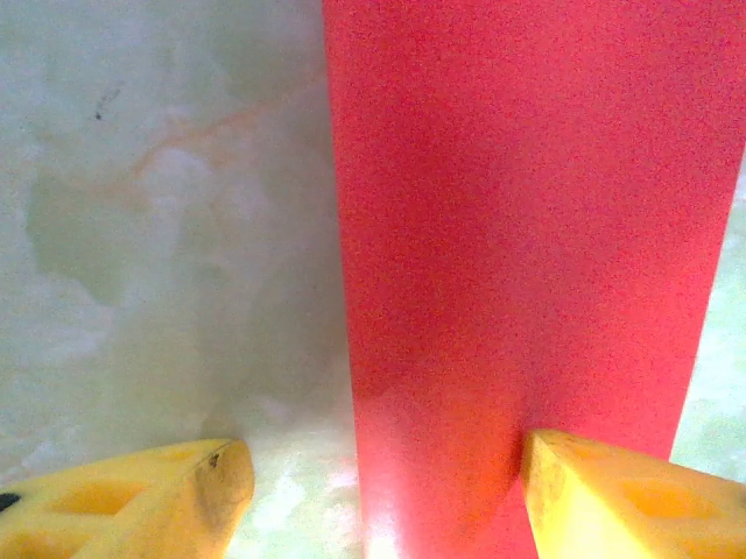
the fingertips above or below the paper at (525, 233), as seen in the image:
below
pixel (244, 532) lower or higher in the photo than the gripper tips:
lower
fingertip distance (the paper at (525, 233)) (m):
0.048
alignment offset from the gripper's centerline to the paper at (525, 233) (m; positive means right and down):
(0.027, -0.039)
